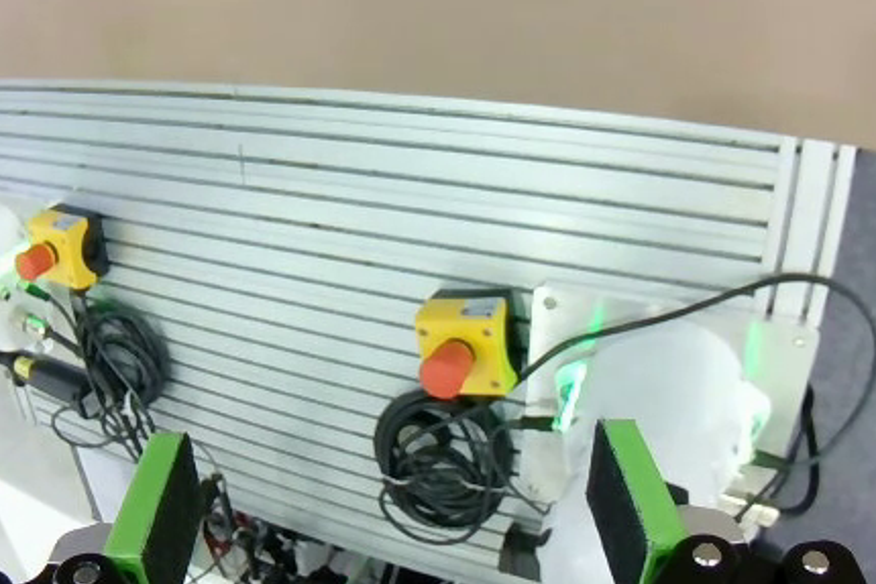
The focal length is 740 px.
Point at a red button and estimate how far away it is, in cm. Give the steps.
Position in the image: (445, 371)
Edges: (432, 395), (459, 340)
Apparent size = sqrt((459 - 432)**2 + (395 - 340)**2) = 61 px
Real size ~ 5.0 cm
Distance from the camera = focal length * real size / apparent size = 740 * 5.0 / 61 = 60.7 cm
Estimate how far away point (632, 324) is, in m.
0.55
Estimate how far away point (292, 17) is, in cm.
45.9
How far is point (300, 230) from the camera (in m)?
0.70
